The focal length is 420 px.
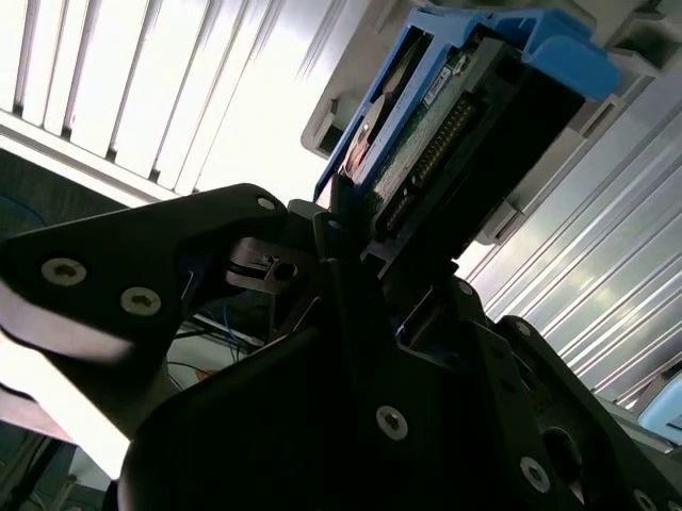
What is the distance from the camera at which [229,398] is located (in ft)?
0.21

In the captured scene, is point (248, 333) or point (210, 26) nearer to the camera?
point (210, 26)

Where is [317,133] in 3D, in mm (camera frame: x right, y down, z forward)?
(-19, -97, 343)

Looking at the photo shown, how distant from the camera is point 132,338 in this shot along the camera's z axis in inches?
2.57

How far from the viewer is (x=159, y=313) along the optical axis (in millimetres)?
71

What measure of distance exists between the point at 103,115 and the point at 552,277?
0.45m

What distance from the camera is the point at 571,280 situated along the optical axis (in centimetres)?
43.1

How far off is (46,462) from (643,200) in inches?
45.11

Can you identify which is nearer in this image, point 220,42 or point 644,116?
point 220,42

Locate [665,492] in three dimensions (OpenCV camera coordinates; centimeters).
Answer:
(6.7, 4.9, 8.6)

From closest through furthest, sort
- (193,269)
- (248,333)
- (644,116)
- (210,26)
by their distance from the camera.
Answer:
1. (193,269)
2. (210,26)
3. (644,116)
4. (248,333)

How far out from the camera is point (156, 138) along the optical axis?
36.6cm

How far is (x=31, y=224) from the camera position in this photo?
1330mm

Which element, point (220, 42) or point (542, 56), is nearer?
point (542, 56)

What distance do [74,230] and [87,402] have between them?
0.03 m

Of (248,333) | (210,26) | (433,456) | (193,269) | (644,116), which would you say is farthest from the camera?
(248,333)

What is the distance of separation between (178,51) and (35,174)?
1.20 metres

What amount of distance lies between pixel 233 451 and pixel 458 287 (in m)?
0.08

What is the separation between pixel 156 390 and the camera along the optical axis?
0.07 meters

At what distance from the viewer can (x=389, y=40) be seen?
12.27 inches

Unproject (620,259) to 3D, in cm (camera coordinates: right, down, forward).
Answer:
(28.1, 0.6, 41.9)

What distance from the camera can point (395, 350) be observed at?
85 millimetres
